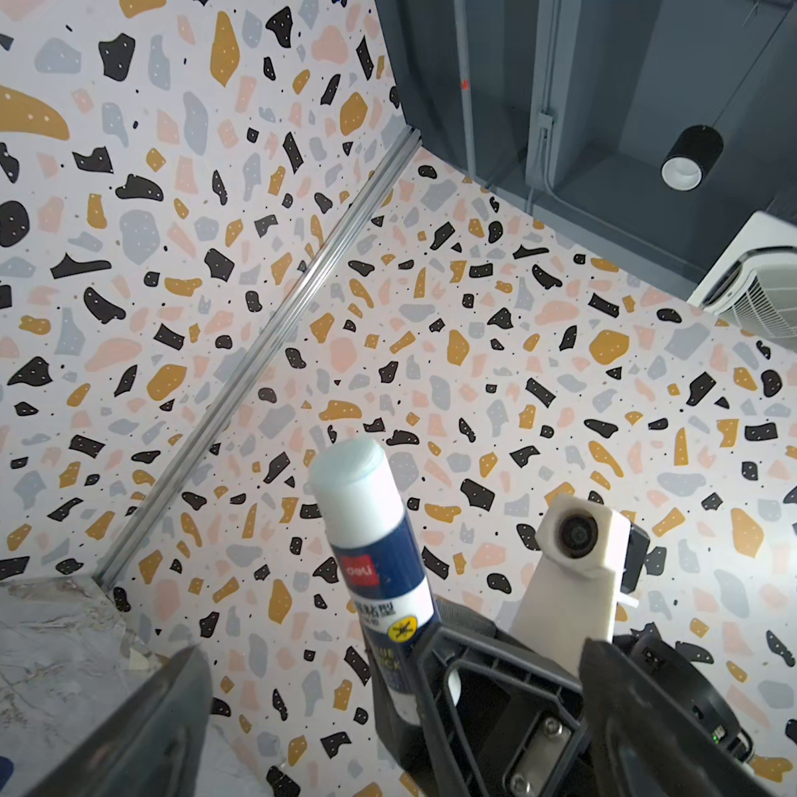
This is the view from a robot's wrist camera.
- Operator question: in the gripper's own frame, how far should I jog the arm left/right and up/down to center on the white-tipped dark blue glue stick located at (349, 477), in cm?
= left by 1.1; up by 2.1
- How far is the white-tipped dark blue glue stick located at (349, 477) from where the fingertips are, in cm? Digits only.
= 4.6
